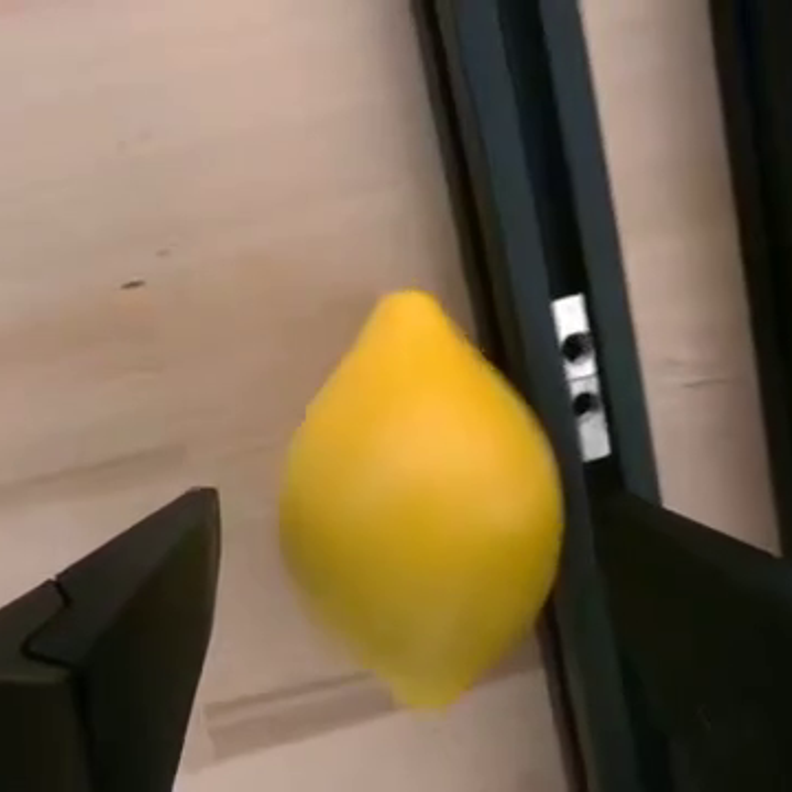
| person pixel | person not visible |
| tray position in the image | can't see any tray |
